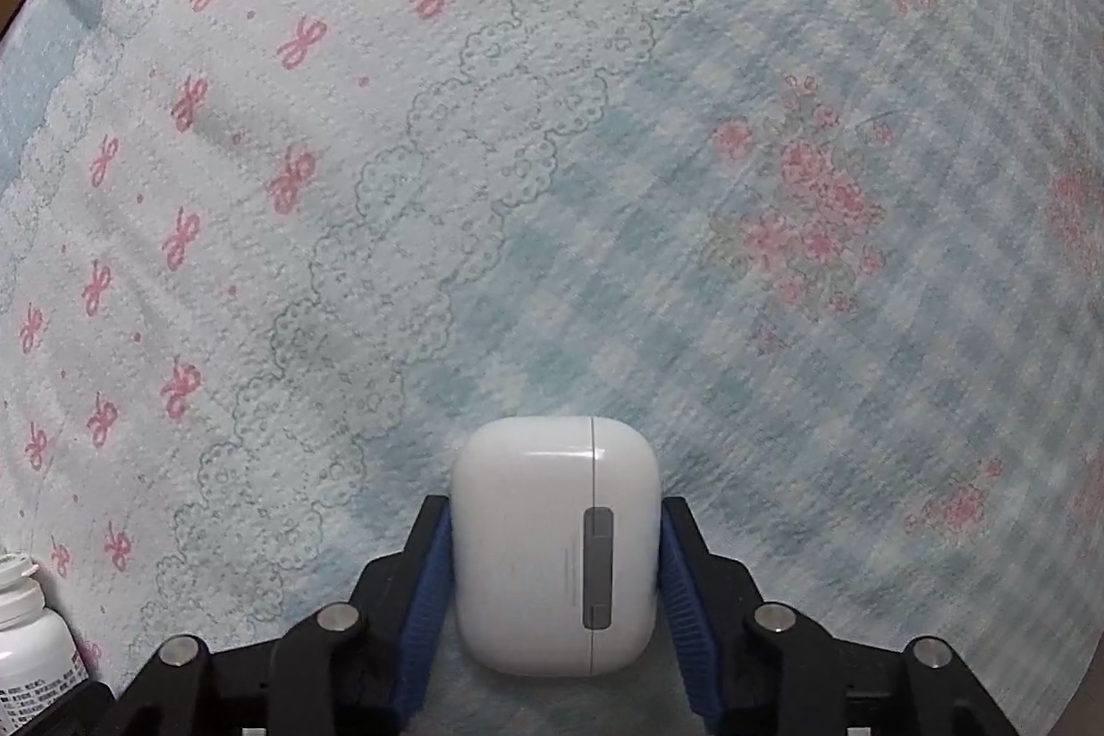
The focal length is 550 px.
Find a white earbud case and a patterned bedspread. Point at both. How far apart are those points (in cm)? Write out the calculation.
White earbud case: pixel (554, 550), depth: about 10.1 cm
Patterned bedspread: pixel (550, 119), depth: about 11.6 cm
Difference across the image: about 9.2 cm
Depth difference = 11.6 - 10.1 = 1.5 cm
Total distance = sqrt(difference across the image^2 + depth difference^2) = sqrt(9.2^2 + 1.5^2) = 9.3 cm
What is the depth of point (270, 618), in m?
0.121
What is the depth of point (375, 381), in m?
0.119
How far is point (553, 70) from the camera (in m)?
0.115
